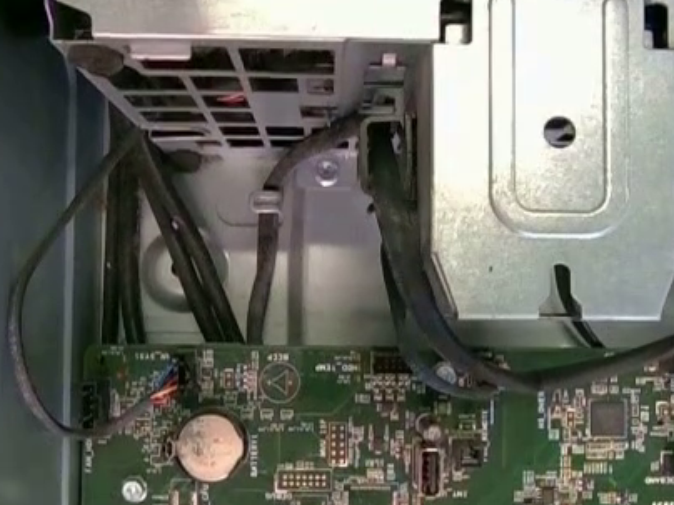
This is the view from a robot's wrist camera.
Input: how much deeper in the frame is the shiny round coin battery seen at column 212, row 437 than the spot at column 514, row 120
Answer in centimetres. Number only.
Output: 6.8
Input: Please tell me the depth of the folded sheet-metal cage seen at column 551, row 94 as seen from the camera. Answer in centimetres. Number only.
Output: 12.6
Input: How far does the spot at column 312, row 490 lie from the point of view of this shot? Answer in centimetres. Number only.
Output: 19.8
Input: Guess how far the spot at column 164, row 409 is from the lens. Answer in centimetres. Number only.
Output: 20.0
